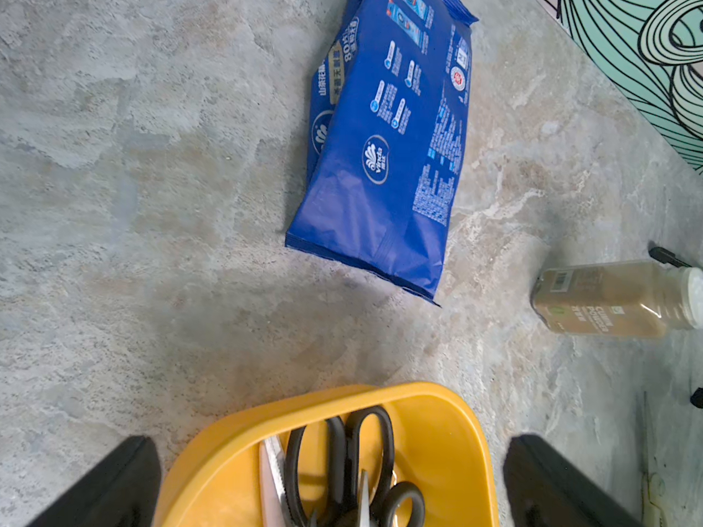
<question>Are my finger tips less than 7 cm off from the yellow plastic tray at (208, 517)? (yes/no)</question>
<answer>no</answer>
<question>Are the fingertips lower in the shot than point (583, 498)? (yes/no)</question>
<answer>No.</answer>
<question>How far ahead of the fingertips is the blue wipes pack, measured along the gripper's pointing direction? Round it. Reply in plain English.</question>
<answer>Approximately 18 cm.</answer>
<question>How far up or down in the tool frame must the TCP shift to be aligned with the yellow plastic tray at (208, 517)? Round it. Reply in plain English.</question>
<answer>In the end effector's frame, the vertical correction needed to align with the yellow plastic tray at (208, 517) is 11 cm down.</answer>
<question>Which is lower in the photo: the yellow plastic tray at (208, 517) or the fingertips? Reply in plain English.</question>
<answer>The yellow plastic tray at (208, 517) is lower in the photo.</answer>
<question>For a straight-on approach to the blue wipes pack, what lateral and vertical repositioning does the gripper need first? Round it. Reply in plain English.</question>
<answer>You'd go 4 cm to the right and 6 cm up.</answer>
